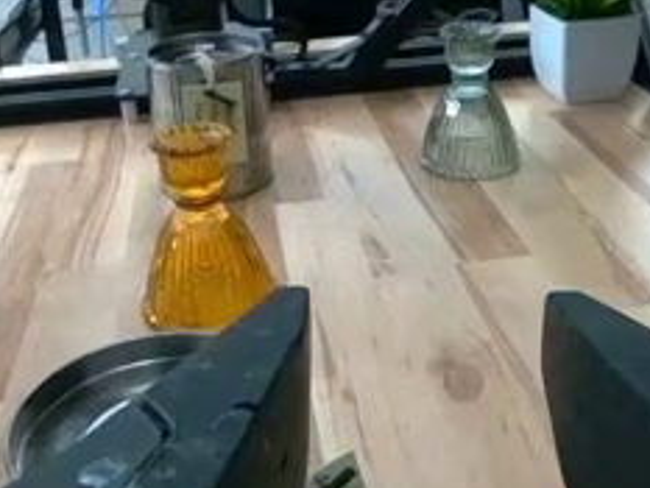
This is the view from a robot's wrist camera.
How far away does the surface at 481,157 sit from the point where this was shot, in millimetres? 599
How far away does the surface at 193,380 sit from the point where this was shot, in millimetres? 82
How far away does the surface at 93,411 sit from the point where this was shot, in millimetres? 266
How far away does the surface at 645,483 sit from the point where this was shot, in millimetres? 78
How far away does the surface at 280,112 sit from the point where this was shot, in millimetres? 748
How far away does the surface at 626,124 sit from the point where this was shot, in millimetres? 674
